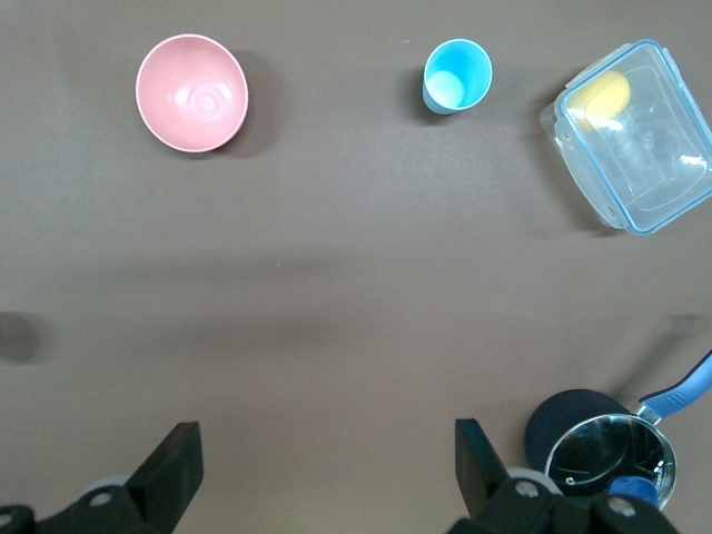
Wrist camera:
What would you say the width of the pink bowl near <191, 83> is? Reply in plain English.
It's about 5.2 in across.
How far is the cup near <458, 67> to the pink bowl near <191, 83>? Reply in plain English.
approx 13.2 in
